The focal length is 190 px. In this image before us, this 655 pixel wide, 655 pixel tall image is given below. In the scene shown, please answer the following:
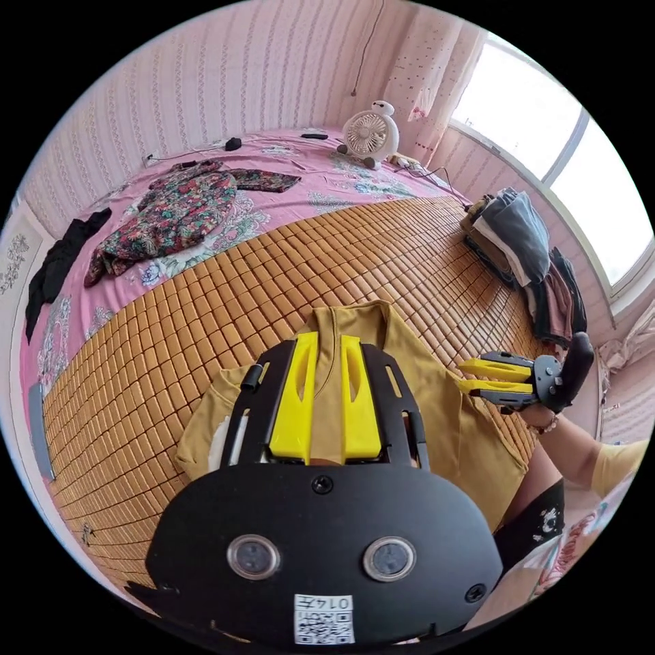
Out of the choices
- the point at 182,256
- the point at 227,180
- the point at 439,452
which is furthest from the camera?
the point at 227,180

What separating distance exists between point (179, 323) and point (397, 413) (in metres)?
0.36

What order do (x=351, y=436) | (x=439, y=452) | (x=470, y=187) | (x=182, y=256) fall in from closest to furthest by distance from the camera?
(x=351, y=436) → (x=439, y=452) → (x=182, y=256) → (x=470, y=187)

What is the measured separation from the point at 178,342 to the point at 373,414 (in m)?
0.33

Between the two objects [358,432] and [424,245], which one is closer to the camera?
[358,432]

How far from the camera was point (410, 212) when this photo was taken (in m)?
0.53

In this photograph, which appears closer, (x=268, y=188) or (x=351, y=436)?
(x=351, y=436)

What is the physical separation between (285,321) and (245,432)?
0.26 meters

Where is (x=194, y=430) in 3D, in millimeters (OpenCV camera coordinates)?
(-195, 138, 215)

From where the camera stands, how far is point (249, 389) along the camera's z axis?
0.264ft

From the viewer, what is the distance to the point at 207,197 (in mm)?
368

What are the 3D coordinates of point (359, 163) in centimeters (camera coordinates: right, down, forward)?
(12.9, -76.1, 64.8)

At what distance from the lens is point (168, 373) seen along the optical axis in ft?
0.78

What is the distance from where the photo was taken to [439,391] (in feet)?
1.00

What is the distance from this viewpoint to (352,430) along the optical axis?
0.219 feet

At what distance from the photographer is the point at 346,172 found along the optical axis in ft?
1.91

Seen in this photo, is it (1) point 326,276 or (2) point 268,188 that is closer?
(1) point 326,276

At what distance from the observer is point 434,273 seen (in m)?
0.42

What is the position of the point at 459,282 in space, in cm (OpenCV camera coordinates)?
(34.6, -13.7, 43.4)

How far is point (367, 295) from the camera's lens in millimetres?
357

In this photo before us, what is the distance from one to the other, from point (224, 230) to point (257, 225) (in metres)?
0.08

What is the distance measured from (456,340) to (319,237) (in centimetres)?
37.7

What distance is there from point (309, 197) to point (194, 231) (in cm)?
32.2
